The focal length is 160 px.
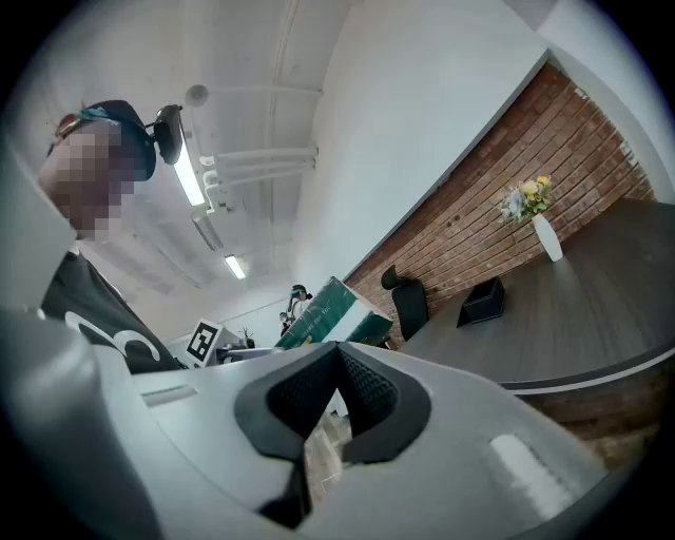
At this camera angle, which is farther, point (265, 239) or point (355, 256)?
point (265, 239)

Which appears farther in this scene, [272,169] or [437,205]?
[272,169]

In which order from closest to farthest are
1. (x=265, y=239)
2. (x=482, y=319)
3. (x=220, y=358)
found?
(x=220, y=358) → (x=482, y=319) → (x=265, y=239)

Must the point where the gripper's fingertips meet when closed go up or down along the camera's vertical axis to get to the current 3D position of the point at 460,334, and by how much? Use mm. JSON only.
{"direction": "down", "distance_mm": 211}

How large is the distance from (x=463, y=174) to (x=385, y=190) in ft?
1.779

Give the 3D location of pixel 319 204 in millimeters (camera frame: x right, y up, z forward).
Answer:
(-261, 838, 2046)

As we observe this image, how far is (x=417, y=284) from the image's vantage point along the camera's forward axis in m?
1.083

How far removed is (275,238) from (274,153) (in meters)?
2.121

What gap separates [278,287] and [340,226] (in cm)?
344.8

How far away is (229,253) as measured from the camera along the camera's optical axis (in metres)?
3.097

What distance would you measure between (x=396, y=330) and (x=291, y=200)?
8.473 ft

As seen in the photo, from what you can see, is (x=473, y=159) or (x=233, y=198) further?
(x=233, y=198)

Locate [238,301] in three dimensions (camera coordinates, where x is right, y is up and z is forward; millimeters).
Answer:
(-2858, -992, 4096)

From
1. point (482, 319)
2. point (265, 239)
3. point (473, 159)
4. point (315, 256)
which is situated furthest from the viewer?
point (265, 239)

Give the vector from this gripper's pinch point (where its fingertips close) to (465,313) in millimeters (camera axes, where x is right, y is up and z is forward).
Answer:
(525, -140, 430)

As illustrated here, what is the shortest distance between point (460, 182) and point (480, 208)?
7.49 inches

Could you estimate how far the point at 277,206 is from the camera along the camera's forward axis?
103.39 inches

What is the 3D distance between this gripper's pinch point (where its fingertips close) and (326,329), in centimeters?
5.0

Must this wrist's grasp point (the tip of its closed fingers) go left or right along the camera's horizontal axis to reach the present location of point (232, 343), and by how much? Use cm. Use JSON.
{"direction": "left", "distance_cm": 14.5}

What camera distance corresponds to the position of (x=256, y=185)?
207.5cm

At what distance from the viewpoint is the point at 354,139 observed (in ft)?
3.776

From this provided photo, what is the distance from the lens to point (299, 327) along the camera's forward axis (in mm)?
171

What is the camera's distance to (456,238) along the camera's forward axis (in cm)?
89.0

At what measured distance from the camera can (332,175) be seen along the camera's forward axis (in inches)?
62.76

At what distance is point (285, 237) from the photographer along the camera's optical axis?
3.500 m

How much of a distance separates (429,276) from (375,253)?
0.601 m

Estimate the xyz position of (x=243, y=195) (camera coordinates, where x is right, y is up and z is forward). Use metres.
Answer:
(-1.457, 1.085, 2.110)
